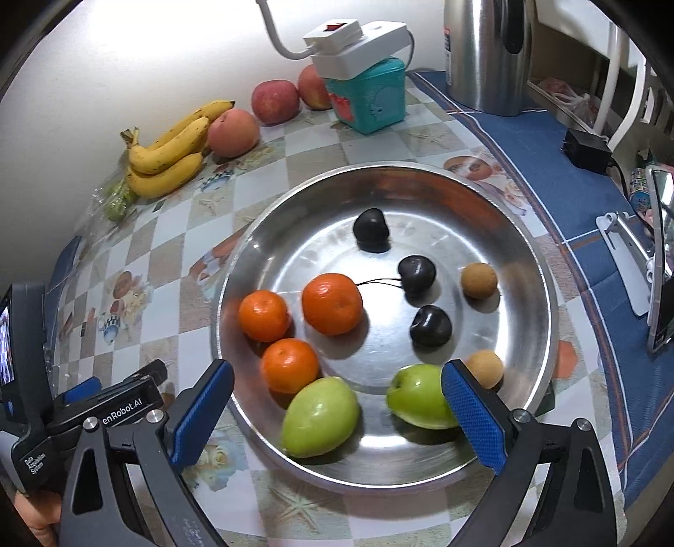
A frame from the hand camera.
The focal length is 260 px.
From this vantage point, how far off is the spot at pixel (421, 281)? (in centimetres) No need to be exact. Number only.
Answer: 16
From this vantage point, how far off is the spot at pixel (272, 214)? (in centimetres) No need to be exact. Number only.
Answer: 20
From this vantage point, how far off is the spot at pixel (285, 171)? (in centimetres) No need to be exact. Number only.
Answer: 26
From this vantage point, how far off is the spot at pixel (262, 416)? (in centimetres) No need to be exact. Number only.
Answer: 15
From this vantage point, how far off is the spot at pixel (418, 370)? (in centimetres) No need to be exact. Number only.
Answer: 13
From this vantage point, how far off is the spot at pixel (361, 223)? (in centimetres) No need to be exact. Number only.
Answer: 19
Tell me the distance from the viewpoint to the spot at pixel (429, 344). (in centimetres) No need to be exact. Number only.
Answer: 15
